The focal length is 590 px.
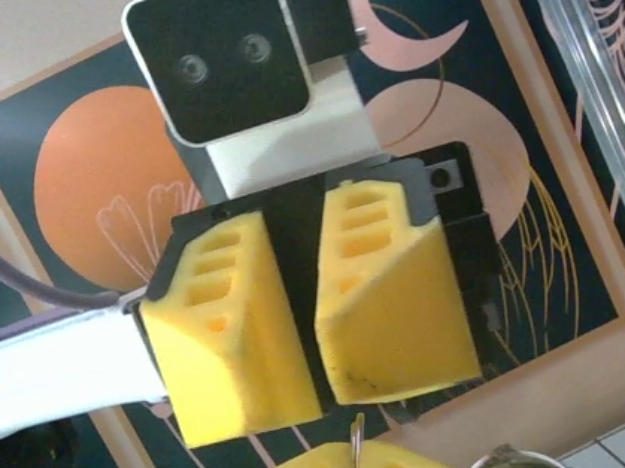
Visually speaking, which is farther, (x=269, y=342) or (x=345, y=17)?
(x=345, y=17)

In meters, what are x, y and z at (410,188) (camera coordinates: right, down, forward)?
(0.024, -0.011, 0.141)

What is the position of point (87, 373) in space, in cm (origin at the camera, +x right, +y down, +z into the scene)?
(-12.1, 7.5, 32.0)

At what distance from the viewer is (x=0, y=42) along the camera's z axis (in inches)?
29.57

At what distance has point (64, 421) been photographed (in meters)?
0.435

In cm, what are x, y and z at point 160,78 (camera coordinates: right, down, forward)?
(-4.3, -4.4, 17.2)

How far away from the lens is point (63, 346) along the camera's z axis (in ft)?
1.065

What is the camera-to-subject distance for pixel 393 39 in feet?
2.494

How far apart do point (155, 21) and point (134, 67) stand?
0.636m

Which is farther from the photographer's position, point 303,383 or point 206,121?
point 206,121

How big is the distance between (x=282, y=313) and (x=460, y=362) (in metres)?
0.051

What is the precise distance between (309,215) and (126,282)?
25.82 inches

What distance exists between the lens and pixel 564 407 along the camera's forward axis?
0.790 meters

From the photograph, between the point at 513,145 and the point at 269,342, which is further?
the point at 513,145

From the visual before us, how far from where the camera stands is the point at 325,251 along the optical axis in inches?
4.85

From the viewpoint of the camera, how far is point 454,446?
793mm

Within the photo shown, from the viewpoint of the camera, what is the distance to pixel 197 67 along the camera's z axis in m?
0.171

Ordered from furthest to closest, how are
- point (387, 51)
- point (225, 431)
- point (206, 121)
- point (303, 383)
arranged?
point (387, 51)
point (206, 121)
point (303, 383)
point (225, 431)

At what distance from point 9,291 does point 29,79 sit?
0.885 ft

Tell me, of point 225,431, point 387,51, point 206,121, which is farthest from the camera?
point 387,51

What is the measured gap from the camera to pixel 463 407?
0.790m

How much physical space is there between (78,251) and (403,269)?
73.7 cm

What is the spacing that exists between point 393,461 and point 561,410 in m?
0.813
